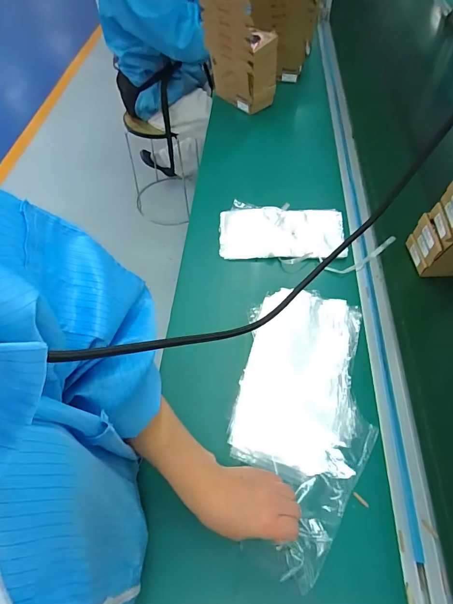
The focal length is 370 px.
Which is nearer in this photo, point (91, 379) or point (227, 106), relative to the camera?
point (91, 379)

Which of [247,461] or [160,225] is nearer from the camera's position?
[247,461]

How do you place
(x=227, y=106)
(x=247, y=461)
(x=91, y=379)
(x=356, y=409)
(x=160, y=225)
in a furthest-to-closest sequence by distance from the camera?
(x=160, y=225) > (x=227, y=106) > (x=356, y=409) > (x=247, y=461) > (x=91, y=379)

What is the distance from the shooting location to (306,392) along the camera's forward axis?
1.611 ft

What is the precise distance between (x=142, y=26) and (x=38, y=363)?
1286 mm

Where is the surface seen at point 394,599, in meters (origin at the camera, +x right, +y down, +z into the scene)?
(0.174, 0.308, 0.383)

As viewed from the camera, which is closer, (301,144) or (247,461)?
(247,461)

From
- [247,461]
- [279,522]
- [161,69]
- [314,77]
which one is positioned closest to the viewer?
[279,522]

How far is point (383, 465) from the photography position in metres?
0.445

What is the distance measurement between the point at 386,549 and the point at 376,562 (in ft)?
0.059

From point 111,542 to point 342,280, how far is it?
512 mm

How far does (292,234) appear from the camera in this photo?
678 mm

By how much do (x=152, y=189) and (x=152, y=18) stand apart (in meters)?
0.946

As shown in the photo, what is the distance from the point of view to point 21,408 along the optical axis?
0.132m

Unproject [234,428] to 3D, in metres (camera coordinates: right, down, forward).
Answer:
(0.011, 0.163, 0.475)

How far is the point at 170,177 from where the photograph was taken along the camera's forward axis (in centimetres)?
198.8

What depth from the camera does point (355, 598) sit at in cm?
38.1

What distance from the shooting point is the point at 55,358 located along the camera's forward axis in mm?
165

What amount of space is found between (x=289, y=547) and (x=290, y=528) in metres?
0.045

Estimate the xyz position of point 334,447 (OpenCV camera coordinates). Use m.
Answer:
(0.133, 0.180, 0.457)

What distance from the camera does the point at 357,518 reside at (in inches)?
16.53

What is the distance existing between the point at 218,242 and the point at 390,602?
540 millimetres

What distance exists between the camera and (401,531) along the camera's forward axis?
41.7 centimetres
